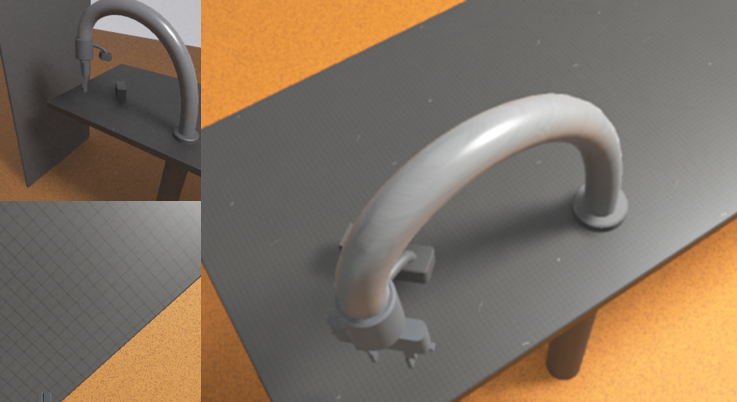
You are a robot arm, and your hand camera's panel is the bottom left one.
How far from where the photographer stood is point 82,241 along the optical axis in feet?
0.728

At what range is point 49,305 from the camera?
0.740 ft

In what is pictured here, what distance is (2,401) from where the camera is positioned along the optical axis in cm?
23.2

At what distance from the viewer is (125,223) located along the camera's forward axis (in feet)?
0.739
